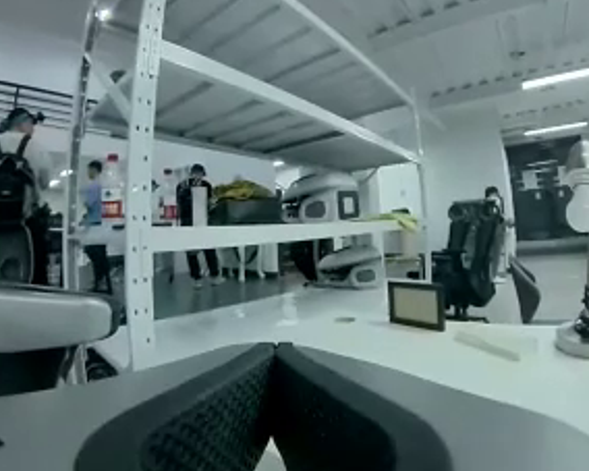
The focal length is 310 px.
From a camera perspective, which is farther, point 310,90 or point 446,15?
point 446,15

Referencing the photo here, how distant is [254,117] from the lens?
3.635 ft

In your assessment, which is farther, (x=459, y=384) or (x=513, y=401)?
(x=459, y=384)

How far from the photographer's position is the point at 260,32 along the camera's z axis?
1.15m

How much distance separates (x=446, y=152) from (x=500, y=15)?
321.5 cm

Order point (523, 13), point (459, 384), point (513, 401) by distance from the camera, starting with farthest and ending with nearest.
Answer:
point (523, 13), point (459, 384), point (513, 401)

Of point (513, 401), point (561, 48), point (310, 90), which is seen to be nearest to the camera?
point (513, 401)

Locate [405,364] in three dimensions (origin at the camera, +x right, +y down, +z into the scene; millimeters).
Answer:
(205, 242, 562)

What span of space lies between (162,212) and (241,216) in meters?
0.30

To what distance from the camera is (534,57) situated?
2924 mm

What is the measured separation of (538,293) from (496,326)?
802 millimetres

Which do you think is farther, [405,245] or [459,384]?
[405,245]

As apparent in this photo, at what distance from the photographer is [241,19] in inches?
41.13

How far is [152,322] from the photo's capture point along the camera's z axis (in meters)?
0.59

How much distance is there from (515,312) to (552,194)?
3060 mm

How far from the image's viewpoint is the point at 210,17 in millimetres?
1013

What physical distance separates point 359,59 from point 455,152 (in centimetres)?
438.6

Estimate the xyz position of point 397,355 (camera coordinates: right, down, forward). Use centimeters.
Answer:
(20.1, 24.1, 60.2)

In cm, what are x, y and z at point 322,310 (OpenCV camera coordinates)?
(12.7, 34.1, 143.1)

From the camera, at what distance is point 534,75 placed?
11.143 feet

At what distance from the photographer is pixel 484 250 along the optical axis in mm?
2277

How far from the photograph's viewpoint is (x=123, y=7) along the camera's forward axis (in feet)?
2.86

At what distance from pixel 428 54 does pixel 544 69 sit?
5.953ft
